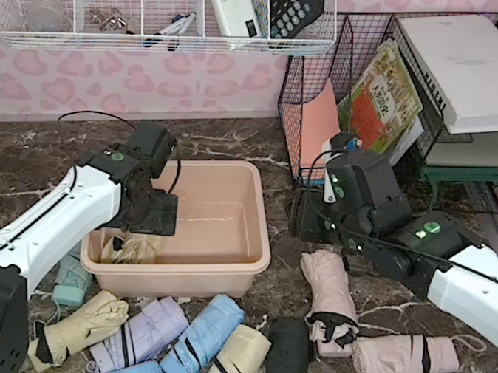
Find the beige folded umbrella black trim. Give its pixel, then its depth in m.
(106, 312), 0.871 m
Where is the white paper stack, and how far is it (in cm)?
(480, 81), 95.5 cm
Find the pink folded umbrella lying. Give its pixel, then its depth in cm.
(380, 360), 84.1 cm
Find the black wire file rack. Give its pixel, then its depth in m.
(460, 110), 0.895 m
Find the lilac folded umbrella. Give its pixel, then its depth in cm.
(150, 326), 88.3 cm
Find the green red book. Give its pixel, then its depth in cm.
(385, 98), 103.6 cm
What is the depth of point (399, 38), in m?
1.031
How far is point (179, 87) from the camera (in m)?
1.217
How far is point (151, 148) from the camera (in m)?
0.730
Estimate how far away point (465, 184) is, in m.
1.112
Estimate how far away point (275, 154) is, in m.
1.164
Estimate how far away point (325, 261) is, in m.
0.939
